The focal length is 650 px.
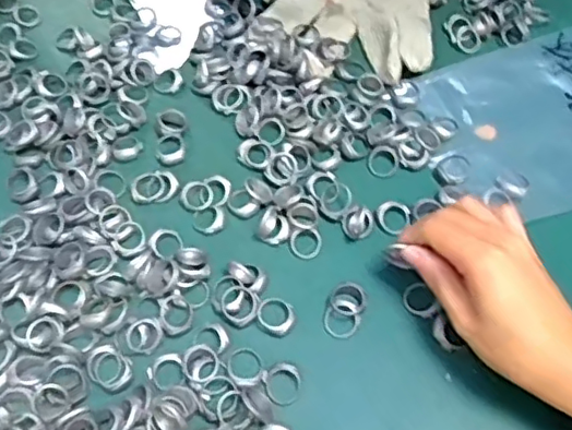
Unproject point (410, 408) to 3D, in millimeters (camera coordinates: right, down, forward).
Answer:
(72, 111, 391)

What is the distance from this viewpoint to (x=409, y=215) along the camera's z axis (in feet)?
1.473

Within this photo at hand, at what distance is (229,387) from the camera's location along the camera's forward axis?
0.388 metres

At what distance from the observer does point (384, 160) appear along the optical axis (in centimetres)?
47.3

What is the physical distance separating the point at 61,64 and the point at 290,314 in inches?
10.93

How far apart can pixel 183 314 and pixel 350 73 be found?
232mm

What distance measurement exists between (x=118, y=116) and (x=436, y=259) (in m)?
0.257

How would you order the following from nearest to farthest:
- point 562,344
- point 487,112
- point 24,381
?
point 562,344 < point 24,381 < point 487,112

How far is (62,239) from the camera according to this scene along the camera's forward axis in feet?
1.427

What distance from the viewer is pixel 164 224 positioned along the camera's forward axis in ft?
1.463

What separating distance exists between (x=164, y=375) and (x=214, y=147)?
0.552 ft

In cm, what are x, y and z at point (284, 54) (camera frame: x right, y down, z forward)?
(-0.2, -12.6, 49.9)

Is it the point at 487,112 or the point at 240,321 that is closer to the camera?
the point at 240,321

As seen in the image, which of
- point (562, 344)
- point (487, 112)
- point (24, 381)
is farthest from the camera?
point (487, 112)

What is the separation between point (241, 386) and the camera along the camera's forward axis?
0.387m

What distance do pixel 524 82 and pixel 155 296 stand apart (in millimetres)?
328

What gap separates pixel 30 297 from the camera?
415 millimetres

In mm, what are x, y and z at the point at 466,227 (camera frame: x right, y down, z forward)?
(102, 6, 376)

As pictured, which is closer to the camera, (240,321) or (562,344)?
(562,344)

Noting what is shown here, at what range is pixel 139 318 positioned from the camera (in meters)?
0.407

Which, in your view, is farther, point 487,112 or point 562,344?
point 487,112

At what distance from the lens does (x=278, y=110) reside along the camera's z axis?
480mm

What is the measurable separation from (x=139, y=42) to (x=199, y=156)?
12.2cm
